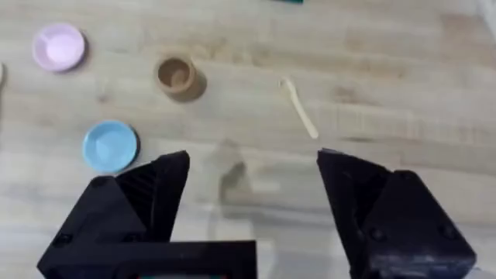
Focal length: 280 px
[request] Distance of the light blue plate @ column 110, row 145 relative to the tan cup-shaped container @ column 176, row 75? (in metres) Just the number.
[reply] 0.145
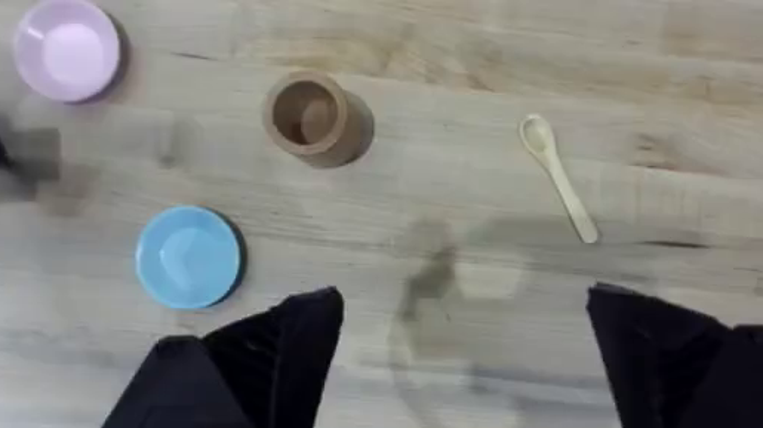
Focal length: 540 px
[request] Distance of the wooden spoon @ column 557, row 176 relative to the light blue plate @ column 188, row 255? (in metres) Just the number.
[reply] 0.292
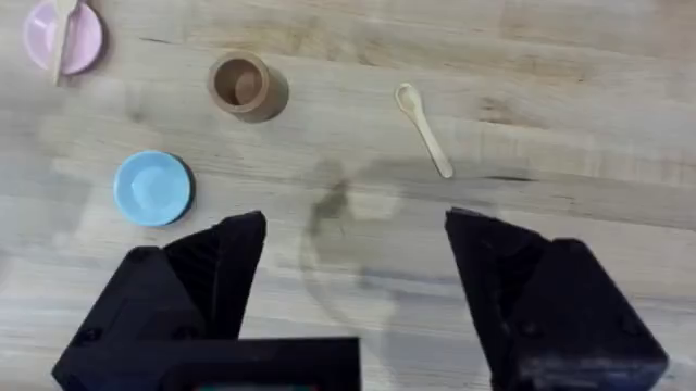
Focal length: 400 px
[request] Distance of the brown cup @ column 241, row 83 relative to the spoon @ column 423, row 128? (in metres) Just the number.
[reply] 0.195
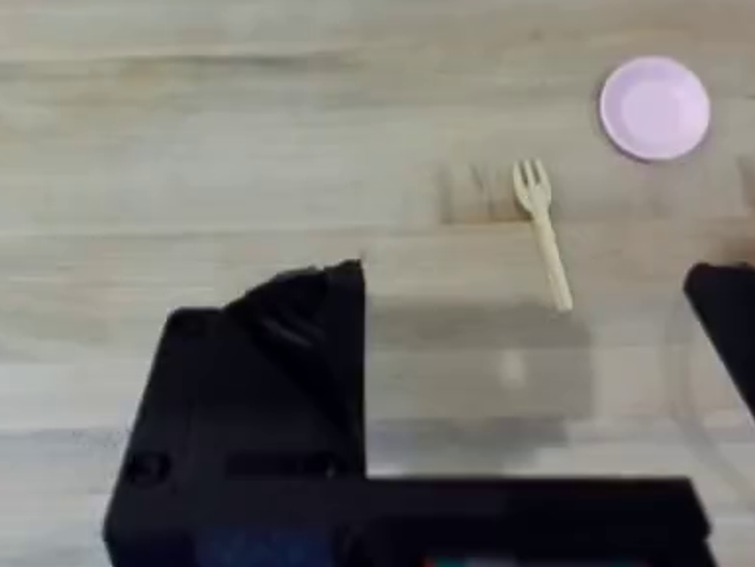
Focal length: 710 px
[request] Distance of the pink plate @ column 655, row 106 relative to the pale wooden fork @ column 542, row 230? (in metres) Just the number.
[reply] 0.127
